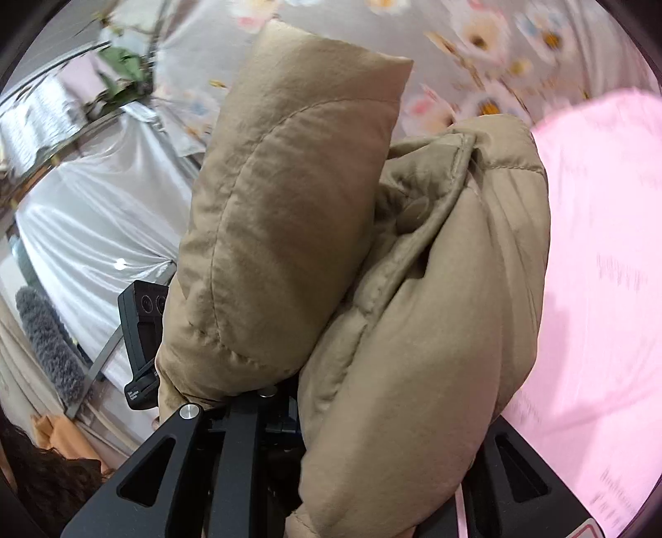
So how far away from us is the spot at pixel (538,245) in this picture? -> I'd estimate 6.4 cm.
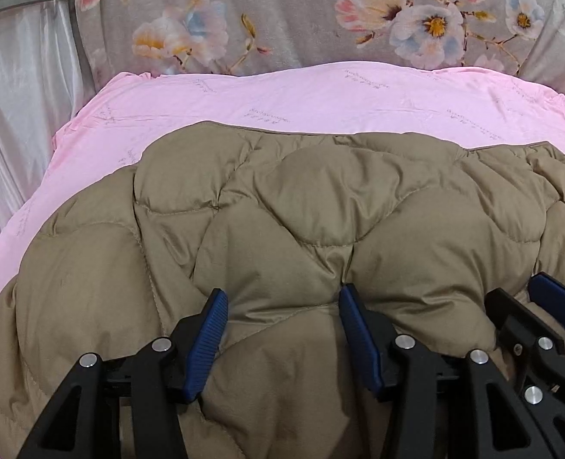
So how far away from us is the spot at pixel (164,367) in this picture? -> I'd estimate 6.6 cm.
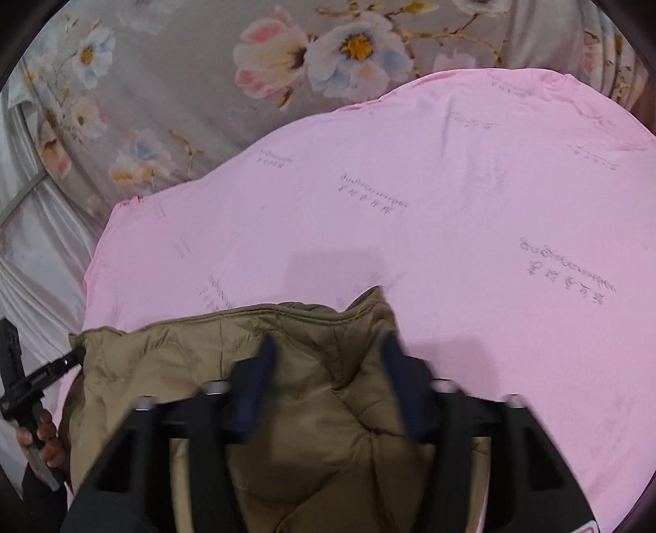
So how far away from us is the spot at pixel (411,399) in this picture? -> I'd estimate 7.1 cm.
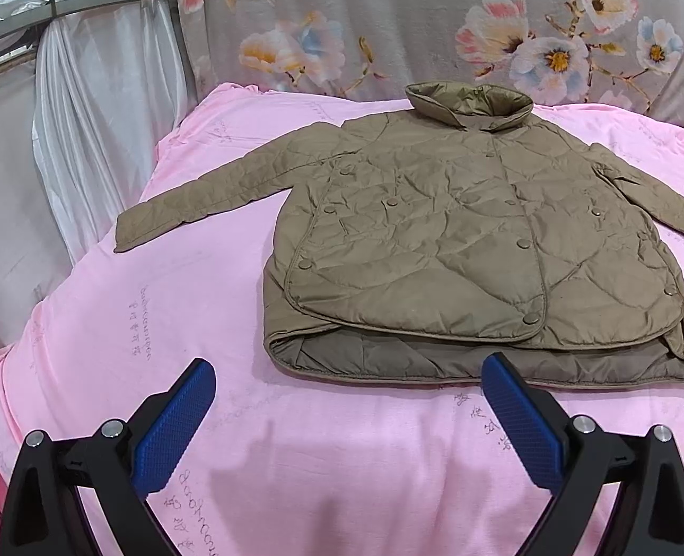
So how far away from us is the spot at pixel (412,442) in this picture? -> I'd estimate 19.9 cm.
